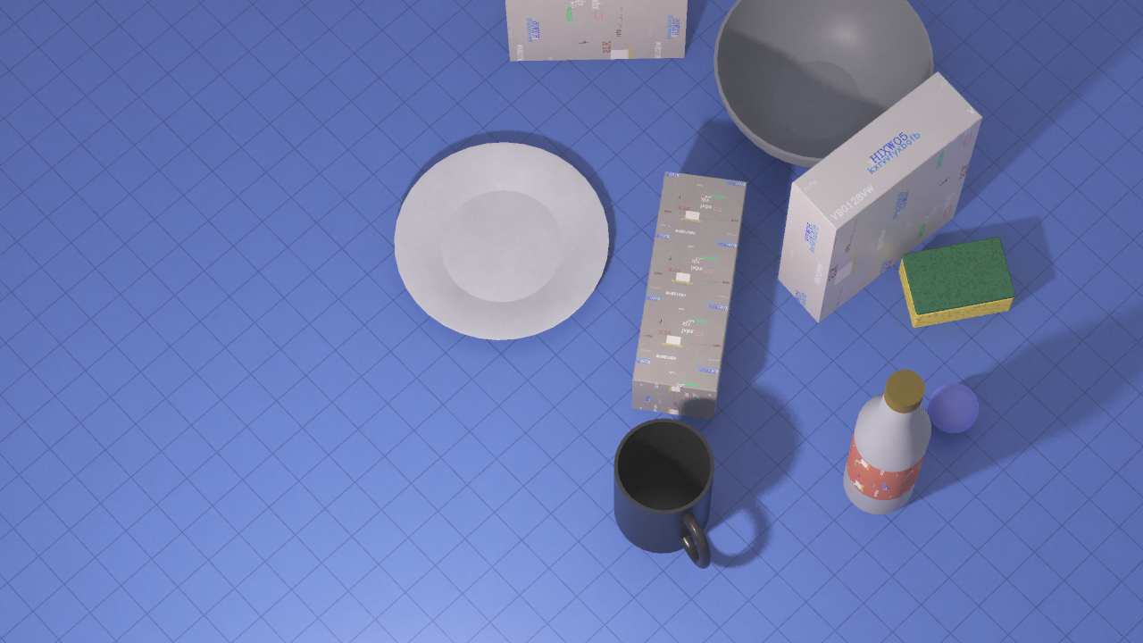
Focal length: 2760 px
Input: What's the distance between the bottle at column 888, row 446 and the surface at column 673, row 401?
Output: about 0.2 m
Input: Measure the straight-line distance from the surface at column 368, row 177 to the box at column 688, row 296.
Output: about 0.3 m
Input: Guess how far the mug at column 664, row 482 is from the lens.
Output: about 2.3 m
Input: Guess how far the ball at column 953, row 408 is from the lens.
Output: about 2.3 m
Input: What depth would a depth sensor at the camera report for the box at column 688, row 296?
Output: about 2.3 m
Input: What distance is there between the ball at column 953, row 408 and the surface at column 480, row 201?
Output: about 0.5 m
